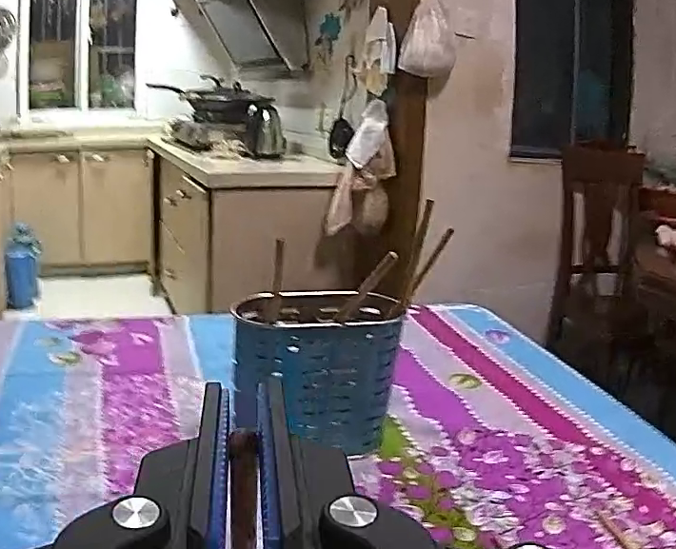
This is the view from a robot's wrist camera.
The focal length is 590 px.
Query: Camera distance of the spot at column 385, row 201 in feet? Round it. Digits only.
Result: 6
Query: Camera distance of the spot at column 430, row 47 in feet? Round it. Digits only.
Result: 5
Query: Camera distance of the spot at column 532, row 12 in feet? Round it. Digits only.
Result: 6
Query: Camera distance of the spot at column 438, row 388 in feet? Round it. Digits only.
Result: 2
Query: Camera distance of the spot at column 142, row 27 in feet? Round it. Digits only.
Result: 11
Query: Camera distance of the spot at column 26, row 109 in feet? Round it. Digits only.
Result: 10
